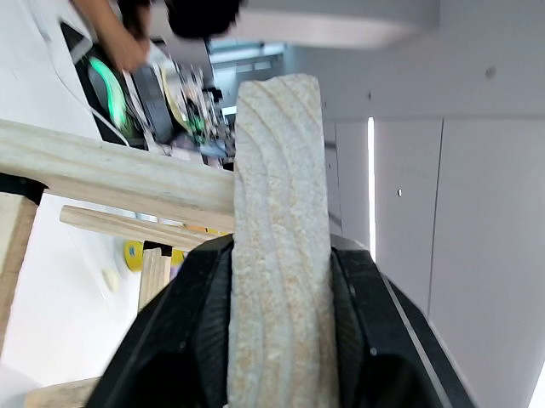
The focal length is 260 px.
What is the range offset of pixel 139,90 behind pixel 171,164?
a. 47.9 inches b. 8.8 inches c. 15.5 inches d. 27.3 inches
d.
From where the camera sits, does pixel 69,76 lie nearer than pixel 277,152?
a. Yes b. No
b.
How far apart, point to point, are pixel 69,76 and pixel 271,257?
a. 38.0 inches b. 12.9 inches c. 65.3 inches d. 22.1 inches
d.
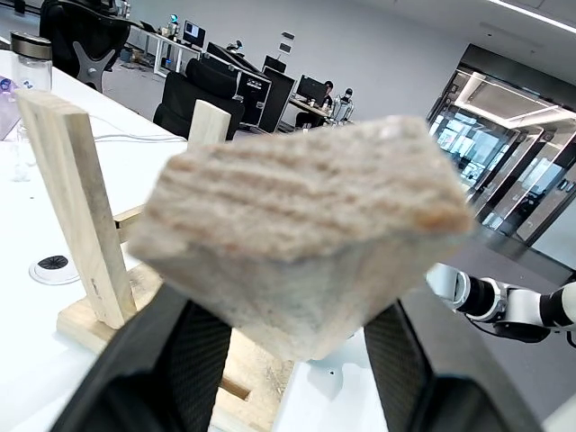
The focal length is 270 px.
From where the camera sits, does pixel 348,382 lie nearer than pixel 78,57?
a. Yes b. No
a.
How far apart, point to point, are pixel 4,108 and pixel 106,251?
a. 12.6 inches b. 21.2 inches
b.
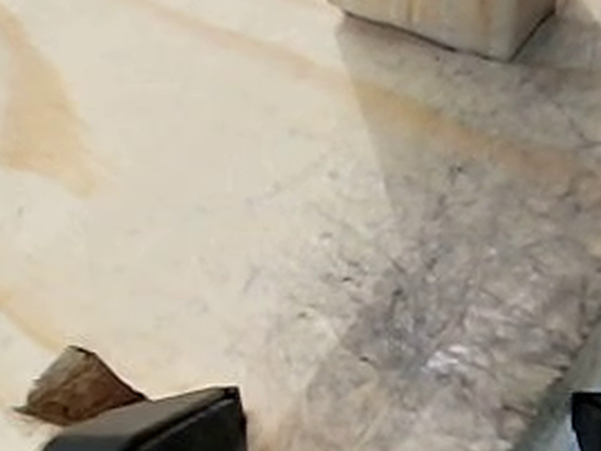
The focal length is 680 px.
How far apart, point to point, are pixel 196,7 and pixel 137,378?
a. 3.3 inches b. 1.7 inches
a.
